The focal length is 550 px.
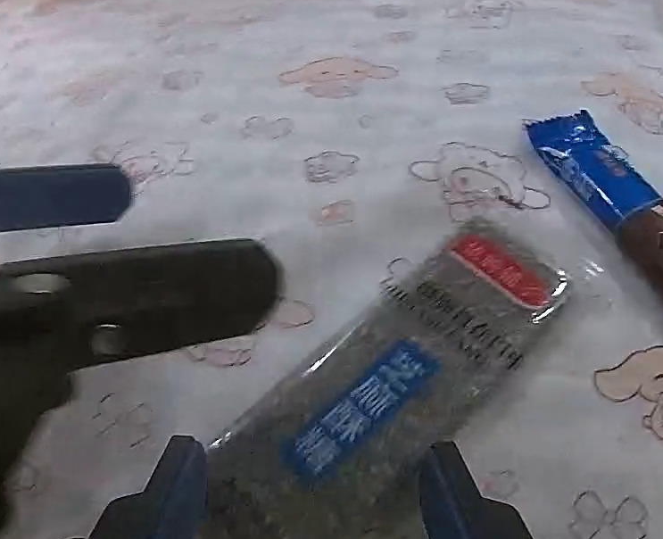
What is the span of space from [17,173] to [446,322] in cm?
13.2

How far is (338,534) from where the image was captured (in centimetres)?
12.0

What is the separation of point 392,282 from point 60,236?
0.13 metres

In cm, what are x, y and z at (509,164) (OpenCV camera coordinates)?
(6.5, -3.9, 19.1)

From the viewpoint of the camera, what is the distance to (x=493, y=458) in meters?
0.13

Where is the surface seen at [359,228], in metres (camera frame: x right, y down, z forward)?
(0.009, -0.014, 0.180)

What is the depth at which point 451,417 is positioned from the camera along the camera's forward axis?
0.13m

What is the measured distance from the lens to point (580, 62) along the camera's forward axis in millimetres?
230

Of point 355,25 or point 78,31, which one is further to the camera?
point 78,31

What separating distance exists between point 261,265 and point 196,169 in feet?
0.39

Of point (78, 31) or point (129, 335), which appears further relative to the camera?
point (78, 31)

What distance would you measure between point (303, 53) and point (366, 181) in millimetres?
101

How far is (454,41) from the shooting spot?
248 millimetres

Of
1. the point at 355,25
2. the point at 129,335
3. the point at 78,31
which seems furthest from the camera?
the point at 78,31

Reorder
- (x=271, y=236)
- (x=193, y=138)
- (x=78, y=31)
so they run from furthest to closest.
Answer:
(x=78, y=31)
(x=193, y=138)
(x=271, y=236)

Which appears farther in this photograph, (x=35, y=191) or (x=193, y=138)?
(x=193, y=138)

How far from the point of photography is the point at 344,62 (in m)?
0.25

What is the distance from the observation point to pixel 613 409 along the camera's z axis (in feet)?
0.43

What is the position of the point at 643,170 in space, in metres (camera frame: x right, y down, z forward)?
(0.119, -0.040, 0.183)

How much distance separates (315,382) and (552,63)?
188 mm

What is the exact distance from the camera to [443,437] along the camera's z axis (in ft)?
0.43

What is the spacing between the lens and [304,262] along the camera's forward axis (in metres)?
0.17
